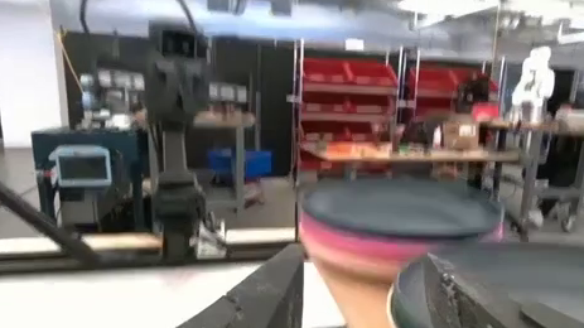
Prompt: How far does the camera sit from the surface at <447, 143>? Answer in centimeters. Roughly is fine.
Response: Approximately 333 centimeters.

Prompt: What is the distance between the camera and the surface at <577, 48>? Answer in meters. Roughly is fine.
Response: The surface at <577, 48> sits about 4.59 meters away.

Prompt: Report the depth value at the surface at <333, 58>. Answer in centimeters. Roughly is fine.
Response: Roughly 376 centimeters.

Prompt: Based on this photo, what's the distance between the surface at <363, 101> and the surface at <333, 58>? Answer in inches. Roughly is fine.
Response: They're about 19 inches apart.

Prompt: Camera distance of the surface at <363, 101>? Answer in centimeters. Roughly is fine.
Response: Roughly 377 centimeters from the viewpoint.

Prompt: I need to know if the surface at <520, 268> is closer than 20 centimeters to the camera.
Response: no

